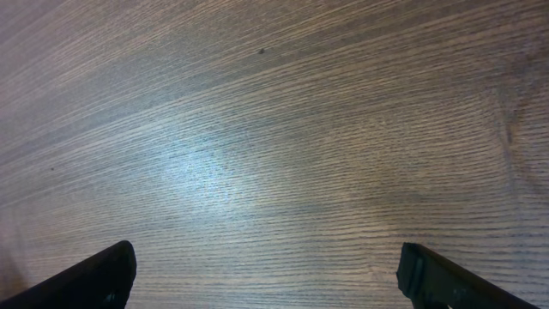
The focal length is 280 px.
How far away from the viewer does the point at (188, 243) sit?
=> 8.5 in
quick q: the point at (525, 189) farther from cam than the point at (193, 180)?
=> no
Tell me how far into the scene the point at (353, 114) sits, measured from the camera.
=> 6.7 in
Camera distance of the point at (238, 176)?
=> 7.8 in
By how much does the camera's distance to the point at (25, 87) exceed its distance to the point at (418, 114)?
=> 5.7 in
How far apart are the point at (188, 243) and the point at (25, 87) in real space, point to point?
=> 10.3 in
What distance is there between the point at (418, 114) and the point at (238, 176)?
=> 4.8 in
